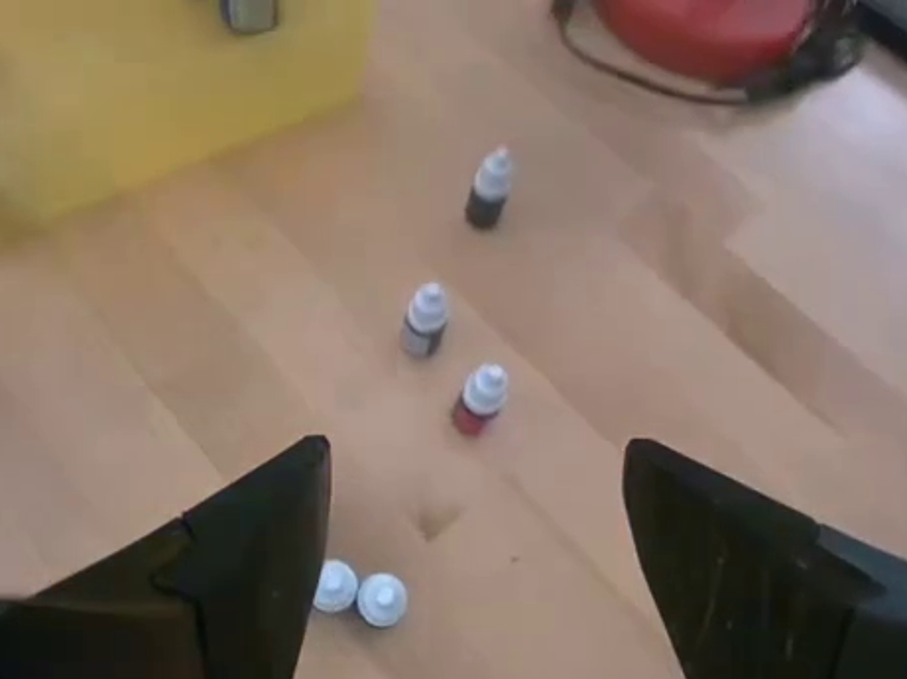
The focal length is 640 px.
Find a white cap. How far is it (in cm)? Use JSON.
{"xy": [382, 591], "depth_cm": 21.9}
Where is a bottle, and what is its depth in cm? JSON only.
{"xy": [425, 311], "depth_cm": 27.2}
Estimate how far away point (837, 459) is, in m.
0.307
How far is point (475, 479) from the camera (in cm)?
28.3
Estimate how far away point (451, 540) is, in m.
0.270
